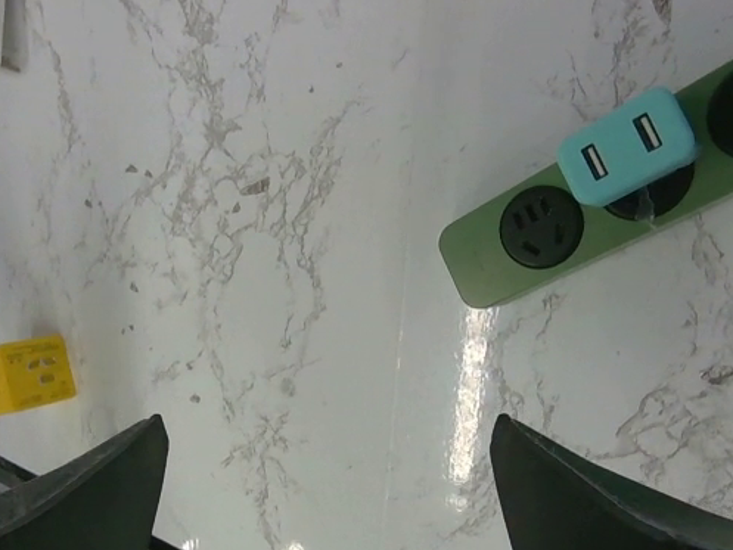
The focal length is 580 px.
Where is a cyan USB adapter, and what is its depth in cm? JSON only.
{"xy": [626, 151], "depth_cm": 19.5}
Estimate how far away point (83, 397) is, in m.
0.528
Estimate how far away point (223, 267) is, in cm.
40.8
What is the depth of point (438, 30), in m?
0.298
